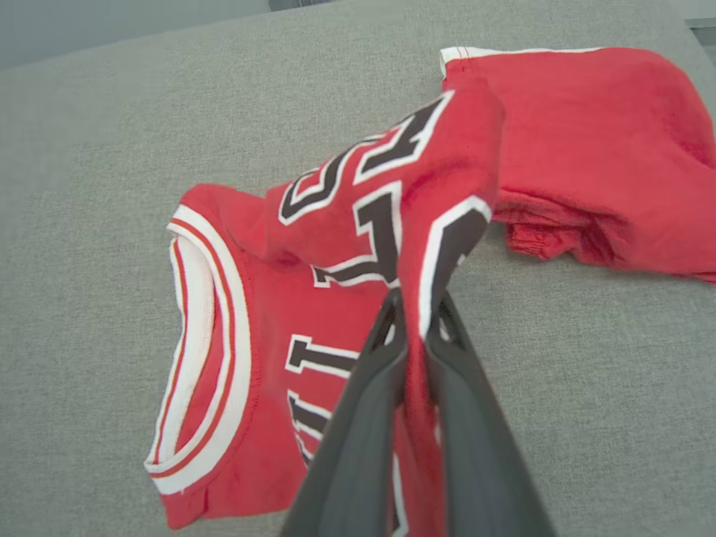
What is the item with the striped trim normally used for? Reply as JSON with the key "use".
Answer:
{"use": "wearing as clothing"}
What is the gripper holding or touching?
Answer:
The gripper is holding a piece of red fabric with black and white lettering.
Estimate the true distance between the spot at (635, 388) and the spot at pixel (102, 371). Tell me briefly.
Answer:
Approximately 31.2 cm.
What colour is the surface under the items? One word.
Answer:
Grey
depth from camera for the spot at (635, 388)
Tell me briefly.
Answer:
That's 18.4 cm.
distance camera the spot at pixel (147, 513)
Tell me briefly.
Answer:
About 21.3 cm.
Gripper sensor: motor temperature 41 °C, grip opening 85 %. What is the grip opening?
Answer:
The grip opening is 85 %.
